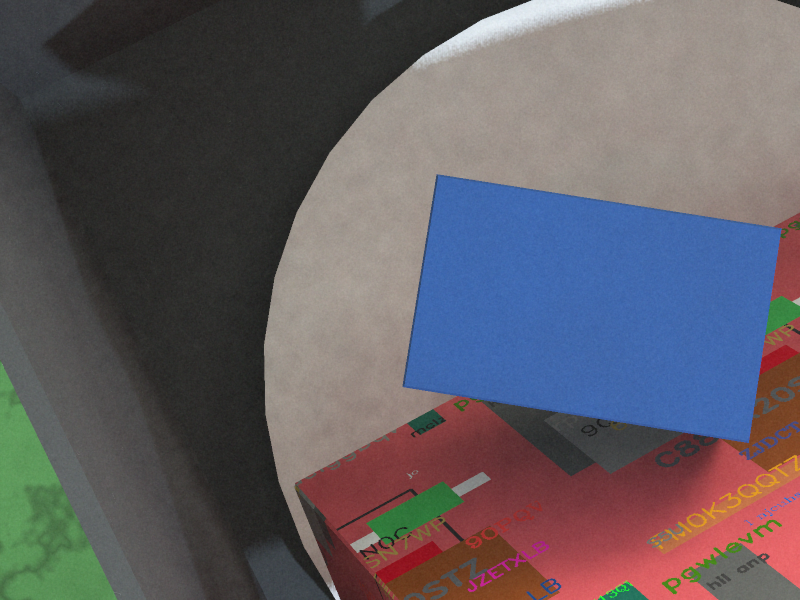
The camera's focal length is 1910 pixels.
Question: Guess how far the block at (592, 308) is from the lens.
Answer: The distance from the camera to the block at (592, 308) comes out to 43.7 centimeters.

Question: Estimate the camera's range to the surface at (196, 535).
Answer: The range from the camera to the surface at (196, 535) is 52.3 centimeters.

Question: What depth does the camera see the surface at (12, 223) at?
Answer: From the lens, the surface at (12, 223) is about 47.3 centimeters away.

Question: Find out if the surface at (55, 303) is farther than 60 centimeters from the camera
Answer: no

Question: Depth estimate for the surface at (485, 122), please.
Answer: The distance from the camera to the surface at (485, 122) comes out to 61.0 centimeters.

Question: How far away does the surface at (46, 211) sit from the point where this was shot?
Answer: From the lens, the surface at (46, 211) is about 54.9 centimeters away.

